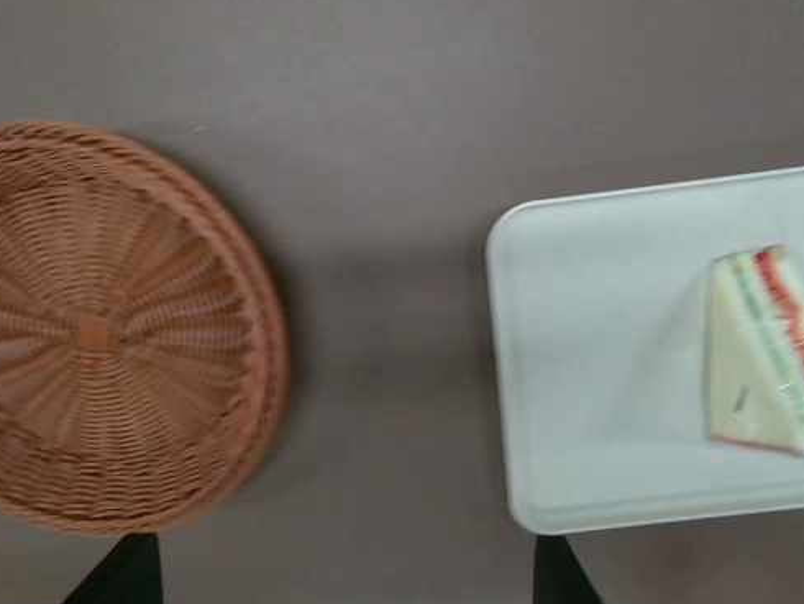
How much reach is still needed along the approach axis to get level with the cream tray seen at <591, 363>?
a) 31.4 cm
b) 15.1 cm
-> a
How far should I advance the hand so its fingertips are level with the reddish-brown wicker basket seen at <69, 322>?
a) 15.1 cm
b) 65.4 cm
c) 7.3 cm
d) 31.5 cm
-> d
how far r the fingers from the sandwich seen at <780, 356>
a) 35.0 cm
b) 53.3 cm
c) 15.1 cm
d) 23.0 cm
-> a
